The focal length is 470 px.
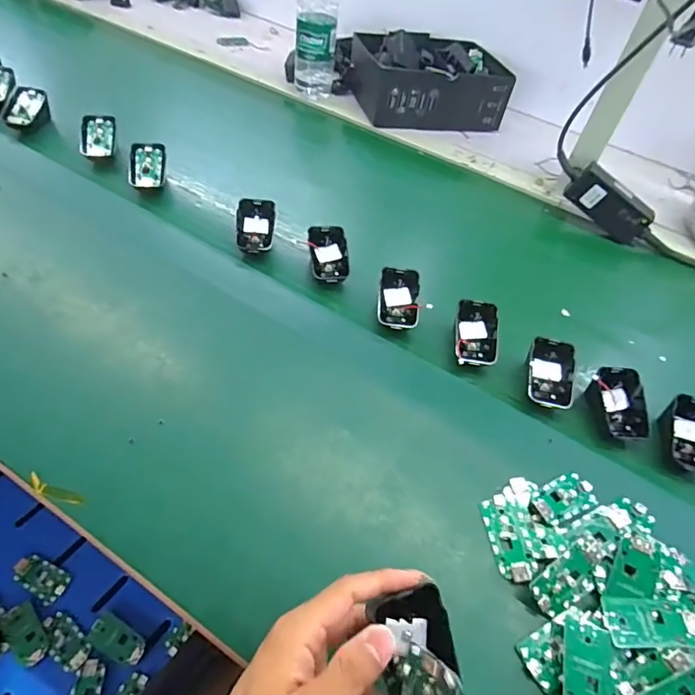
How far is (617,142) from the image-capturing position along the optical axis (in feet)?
2.96

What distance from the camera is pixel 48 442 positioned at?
40.1cm

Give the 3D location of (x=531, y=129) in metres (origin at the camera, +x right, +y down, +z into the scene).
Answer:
(0.334, -0.395, 0.857)

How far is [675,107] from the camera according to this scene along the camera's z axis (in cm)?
83.8

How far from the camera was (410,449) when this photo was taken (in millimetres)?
420

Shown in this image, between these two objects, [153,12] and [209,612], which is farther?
[153,12]

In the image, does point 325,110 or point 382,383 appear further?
point 325,110

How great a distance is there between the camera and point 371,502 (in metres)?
0.39

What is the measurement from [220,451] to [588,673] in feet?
1.04

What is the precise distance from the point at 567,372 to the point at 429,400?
0.14 meters

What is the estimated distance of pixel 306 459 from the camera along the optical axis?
0.42m

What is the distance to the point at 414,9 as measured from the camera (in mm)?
930

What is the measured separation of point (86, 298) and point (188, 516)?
10.14 inches

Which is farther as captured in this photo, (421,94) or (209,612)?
(421,94)

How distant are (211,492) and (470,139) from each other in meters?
0.73

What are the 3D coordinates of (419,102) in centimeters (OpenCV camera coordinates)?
(11.9, -40.6, 78.2)

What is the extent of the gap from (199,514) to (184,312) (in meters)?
0.21

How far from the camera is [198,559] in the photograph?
357 mm

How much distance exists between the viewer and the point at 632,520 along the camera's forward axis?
38.7 cm

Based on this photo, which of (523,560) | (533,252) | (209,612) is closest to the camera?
(209,612)

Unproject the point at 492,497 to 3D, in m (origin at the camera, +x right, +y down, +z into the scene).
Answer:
(0.121, 0.125, 0.395)

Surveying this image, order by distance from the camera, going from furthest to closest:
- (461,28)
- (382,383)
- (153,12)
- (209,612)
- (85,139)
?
(153,12)
(461,28)
(85,139)
(382,383)
(209,612)

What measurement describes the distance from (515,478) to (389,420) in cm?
11.9
